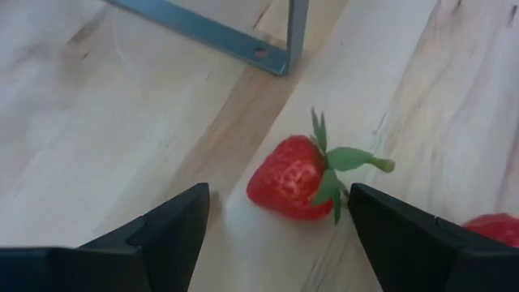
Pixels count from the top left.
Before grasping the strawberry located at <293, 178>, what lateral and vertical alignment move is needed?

1 mm right / 17 mm up.

